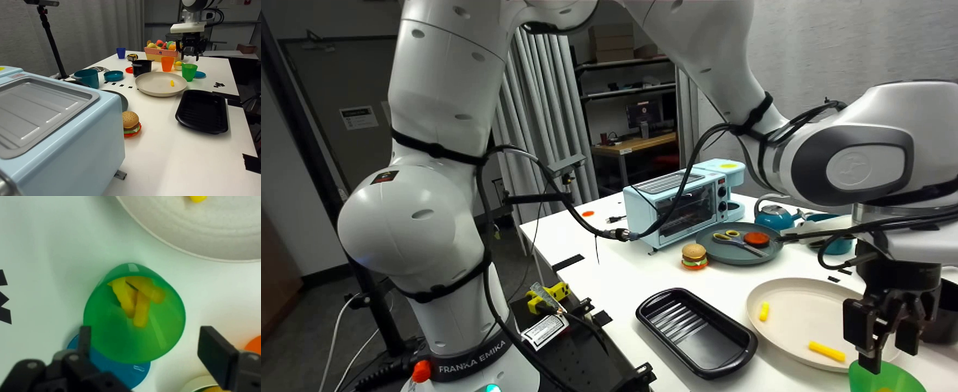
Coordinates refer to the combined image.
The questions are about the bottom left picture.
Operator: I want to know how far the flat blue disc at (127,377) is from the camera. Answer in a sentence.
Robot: Looking through the camera, the flat blue disc at (127,377) is about 31.1 centimetres away.
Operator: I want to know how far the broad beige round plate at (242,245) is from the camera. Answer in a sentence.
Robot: Looking through the camera, the broad beige round plate at (242,245) is about 23.9 centimetres away.
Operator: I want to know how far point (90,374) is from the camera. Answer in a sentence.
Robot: Looking through the camera, point (90,374) is about 10.0 centimetres away.
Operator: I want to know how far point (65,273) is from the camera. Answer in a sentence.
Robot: Looking through the camera, point (65,273) is about 26.5 centimetres away.
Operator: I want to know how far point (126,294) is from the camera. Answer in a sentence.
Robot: Looking through the camera, point (126,294) is about 24.5 centimetres away.
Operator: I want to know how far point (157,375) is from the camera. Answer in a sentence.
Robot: Looking through the camera, point (157,375) is about 32.3 centimetres away.
